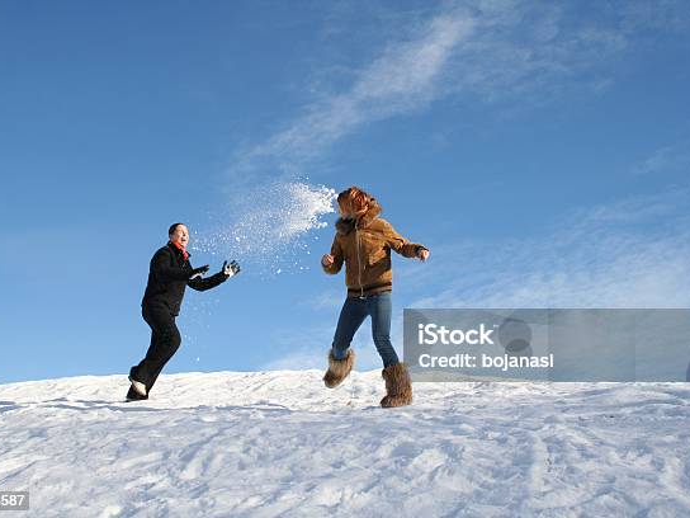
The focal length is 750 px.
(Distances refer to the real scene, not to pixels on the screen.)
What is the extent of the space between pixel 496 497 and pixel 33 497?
115 inches

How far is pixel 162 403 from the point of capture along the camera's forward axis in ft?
28.3

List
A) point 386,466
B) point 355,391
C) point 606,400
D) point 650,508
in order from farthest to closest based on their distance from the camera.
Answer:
point 355,391, point 606,400, point 386,466, point 650,508

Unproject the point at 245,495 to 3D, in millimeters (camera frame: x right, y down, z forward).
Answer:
(-597, 1418, 4476)

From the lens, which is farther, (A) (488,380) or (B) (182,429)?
(A) (488,380)

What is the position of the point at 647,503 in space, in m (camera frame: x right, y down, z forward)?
(1.60, 1.30, 3.99)

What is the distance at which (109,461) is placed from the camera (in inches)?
210

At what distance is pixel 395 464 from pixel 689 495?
170cm

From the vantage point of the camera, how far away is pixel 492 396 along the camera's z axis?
7810 mm

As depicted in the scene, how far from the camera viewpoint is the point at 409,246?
24.7 ft

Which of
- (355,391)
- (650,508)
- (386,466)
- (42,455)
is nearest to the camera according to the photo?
(650,508)

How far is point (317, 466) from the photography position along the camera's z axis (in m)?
4.88

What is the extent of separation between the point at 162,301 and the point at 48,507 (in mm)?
4113

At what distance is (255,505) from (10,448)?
271cm

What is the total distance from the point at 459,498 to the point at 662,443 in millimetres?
1605

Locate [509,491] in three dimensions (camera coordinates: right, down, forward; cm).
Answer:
(93, 132, 425)

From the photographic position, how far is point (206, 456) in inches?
208

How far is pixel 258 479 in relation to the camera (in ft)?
15.6

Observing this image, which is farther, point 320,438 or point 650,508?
point 320,438

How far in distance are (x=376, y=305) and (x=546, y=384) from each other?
2.85 m

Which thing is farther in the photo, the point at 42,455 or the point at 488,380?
the point at 488,380

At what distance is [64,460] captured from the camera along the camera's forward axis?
5.48 meters

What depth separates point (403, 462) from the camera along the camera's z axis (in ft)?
15.7
